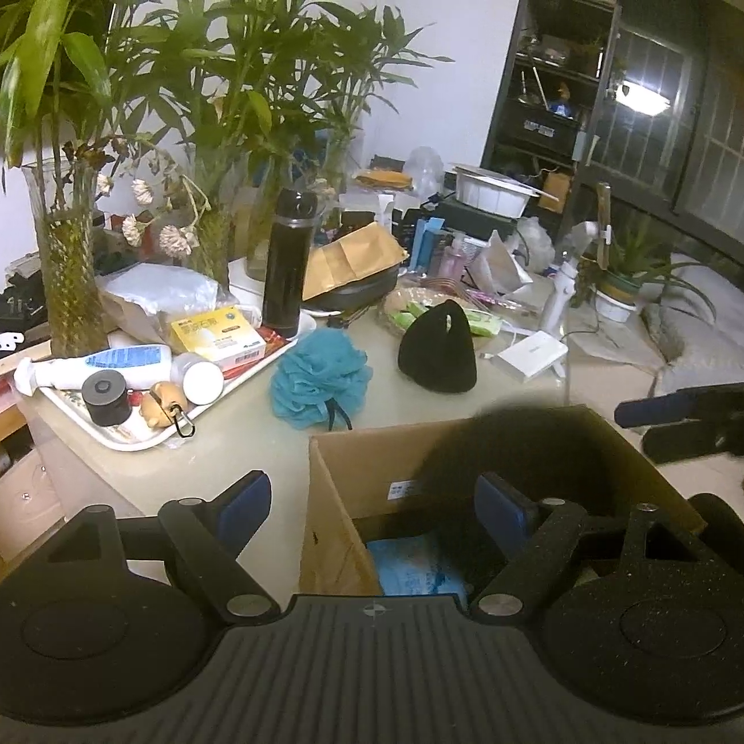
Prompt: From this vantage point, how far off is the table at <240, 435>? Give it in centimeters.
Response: roughly 48.6 centimeters

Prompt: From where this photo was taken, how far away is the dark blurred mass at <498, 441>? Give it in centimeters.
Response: roughly 33.2 centimeters

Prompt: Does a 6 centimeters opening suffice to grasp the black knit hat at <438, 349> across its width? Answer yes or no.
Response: no

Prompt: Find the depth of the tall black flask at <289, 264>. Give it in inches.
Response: roughly 24.5 inches

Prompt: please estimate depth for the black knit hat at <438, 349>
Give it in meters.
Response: roughly 0.655 meters

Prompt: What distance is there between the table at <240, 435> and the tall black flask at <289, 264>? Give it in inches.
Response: roughly 11.0 inches

